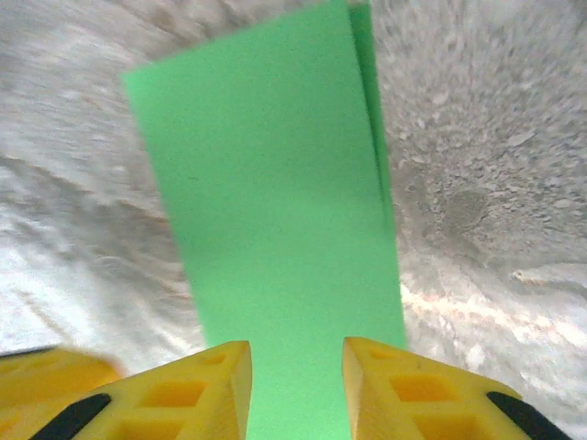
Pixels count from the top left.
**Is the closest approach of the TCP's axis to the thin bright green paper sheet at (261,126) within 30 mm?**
no

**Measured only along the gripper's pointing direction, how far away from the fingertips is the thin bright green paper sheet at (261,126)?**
0.06 m

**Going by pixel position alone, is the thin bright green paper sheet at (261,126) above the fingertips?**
yes

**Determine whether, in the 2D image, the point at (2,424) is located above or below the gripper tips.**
below

